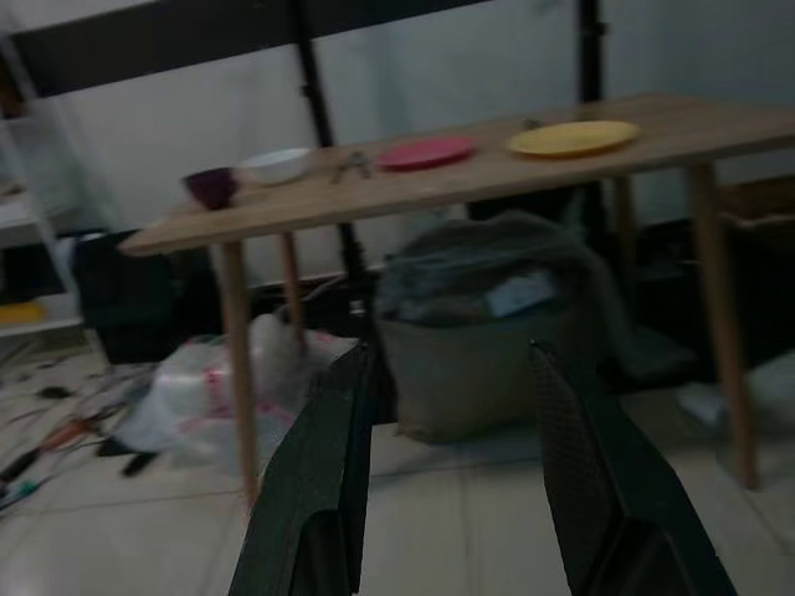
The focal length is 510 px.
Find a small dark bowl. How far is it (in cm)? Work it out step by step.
Pixel: (214, 186)
Edge pixels: (191, 196), (236, 183)
Size in the image = sqrt((236 - 191)^2 + (196 - 183)^2) = 47 px
Actual size: about 8.1 cm
Depth = focal length * actual size / size in the image = 510 * 8.1 / 47 = 87.9 cm
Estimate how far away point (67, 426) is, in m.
1.473
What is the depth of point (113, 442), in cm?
136.9
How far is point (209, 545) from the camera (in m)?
1.025
